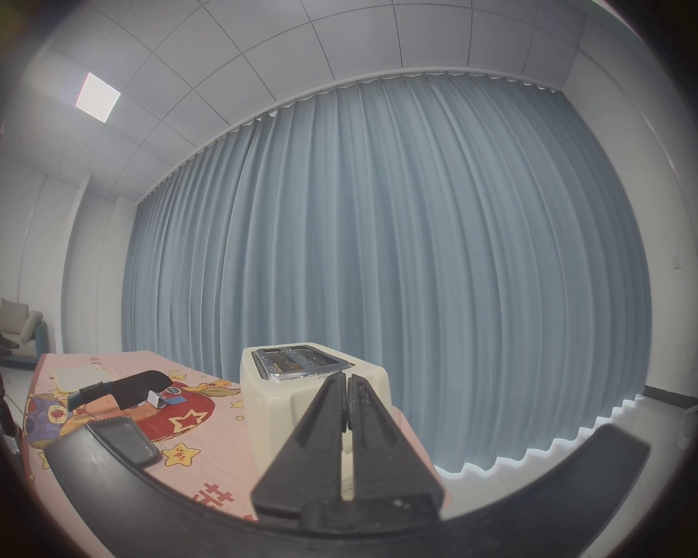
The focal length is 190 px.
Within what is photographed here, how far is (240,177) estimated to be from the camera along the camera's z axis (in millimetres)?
1275

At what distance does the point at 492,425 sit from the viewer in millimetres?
652

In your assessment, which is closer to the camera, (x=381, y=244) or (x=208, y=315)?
(x=381, y=244)

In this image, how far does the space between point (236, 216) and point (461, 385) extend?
1.710m

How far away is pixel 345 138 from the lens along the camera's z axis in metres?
1.116

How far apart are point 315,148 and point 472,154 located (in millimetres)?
1015

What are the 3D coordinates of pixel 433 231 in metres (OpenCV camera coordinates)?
(0.428, -0.238, 0.881)

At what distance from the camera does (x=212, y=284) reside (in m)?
1.185

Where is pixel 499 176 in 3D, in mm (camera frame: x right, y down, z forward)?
(839, -568, 794)

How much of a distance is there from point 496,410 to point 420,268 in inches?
32.52

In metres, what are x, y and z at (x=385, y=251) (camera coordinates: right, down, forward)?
(0.186, -0.137, 0.921)

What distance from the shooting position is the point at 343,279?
0.946 m

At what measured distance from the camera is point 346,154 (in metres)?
1.093

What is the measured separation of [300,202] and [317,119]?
2.644ft

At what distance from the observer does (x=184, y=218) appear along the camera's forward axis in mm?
1477

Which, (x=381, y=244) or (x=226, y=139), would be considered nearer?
(x=381, y=244)

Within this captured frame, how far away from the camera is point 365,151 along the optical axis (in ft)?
3.360

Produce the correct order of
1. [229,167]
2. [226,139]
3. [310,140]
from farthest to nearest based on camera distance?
1. [226,139]
2. [229,167]
3. [310,140]

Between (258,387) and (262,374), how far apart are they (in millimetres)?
34

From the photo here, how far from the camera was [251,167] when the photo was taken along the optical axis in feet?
4.200

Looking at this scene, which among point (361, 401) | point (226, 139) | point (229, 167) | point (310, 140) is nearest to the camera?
point (361, 401)

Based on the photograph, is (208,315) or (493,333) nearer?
(493,333)

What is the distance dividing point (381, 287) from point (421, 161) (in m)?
0.764
